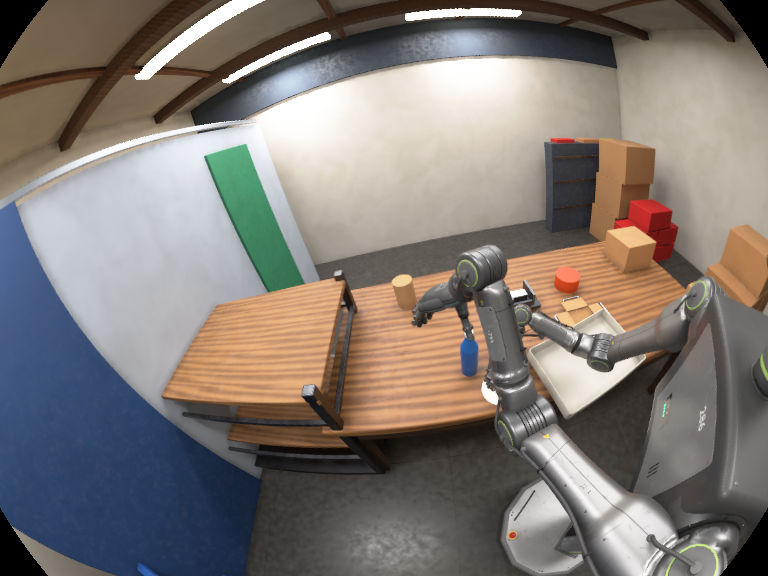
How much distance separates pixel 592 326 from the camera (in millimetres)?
968

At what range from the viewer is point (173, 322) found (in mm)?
1189

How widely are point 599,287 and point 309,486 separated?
220.6 cm

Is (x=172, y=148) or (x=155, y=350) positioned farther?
(x=172, y=148)

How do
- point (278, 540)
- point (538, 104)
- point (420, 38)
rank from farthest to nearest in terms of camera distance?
point (538, 104)
point (420, 38)
point (278, 540)

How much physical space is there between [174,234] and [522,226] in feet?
13.27

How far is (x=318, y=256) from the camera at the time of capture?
3.96 metres

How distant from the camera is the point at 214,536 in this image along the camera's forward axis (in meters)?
0.83

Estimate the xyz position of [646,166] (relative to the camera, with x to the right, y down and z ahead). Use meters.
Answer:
(3.037, -1.405, 1.768)

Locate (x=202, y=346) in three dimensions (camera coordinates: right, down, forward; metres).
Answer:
(-1.026, 0.331, 1.241)

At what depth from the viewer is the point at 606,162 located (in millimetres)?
2140

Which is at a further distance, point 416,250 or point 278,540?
point 416,250

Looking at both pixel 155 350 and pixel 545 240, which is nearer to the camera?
pixel 155 350

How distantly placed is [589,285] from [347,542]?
6.779ft

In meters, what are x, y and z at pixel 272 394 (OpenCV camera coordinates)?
(-0.417, 0.399, 0.885)

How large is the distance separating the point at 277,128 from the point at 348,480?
12.443ft

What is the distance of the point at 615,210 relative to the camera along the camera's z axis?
2252 mm

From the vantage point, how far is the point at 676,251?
6.756 ft

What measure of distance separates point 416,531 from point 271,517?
976 millimetres

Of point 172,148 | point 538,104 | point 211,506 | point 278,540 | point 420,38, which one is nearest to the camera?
point 211,506

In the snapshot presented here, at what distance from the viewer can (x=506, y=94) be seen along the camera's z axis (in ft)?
8.26

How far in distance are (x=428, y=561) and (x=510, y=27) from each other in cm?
503.6

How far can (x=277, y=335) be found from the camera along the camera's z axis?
3.833 ft
